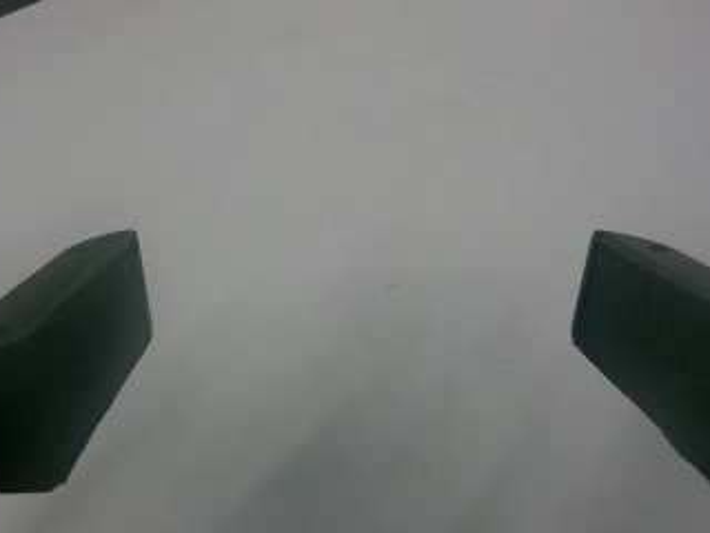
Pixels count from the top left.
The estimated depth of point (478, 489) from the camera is 118 millimeters.
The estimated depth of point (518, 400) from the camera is 132 millimeters.
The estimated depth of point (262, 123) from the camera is 225 millimeters.
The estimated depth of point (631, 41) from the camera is 245 millimeters.
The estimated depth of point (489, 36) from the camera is 259 millimeters.
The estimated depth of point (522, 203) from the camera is 179 millimeters.
